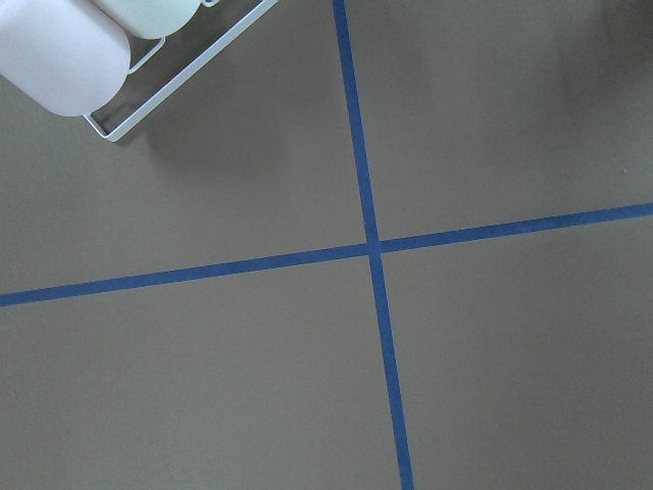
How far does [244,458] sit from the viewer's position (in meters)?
0.39

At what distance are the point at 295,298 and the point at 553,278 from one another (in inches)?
8.21

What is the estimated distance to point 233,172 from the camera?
397 mm

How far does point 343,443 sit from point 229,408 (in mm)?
98

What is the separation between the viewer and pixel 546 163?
382mm

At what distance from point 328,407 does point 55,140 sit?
0.32 meters

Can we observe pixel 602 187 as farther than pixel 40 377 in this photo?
No

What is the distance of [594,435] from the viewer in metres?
0.38

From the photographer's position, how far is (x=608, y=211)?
14.89 inches

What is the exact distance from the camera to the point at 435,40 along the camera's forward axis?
389 mm

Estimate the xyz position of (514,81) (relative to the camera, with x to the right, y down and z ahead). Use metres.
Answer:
(0.152, -0.135, 0.384)

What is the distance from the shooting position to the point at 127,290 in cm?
40.0

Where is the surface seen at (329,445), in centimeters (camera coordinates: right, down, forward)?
(0.2, 16.2, 38.8)

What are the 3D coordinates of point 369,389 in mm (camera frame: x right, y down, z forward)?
(35, 115, 387)

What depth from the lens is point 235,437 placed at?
393 mm

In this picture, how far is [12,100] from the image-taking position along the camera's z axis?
41.0 centimetres

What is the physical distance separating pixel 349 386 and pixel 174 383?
146mm

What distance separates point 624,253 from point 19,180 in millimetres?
507

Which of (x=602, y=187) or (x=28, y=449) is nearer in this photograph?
(x=602, y=187)

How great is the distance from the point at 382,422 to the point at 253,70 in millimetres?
309
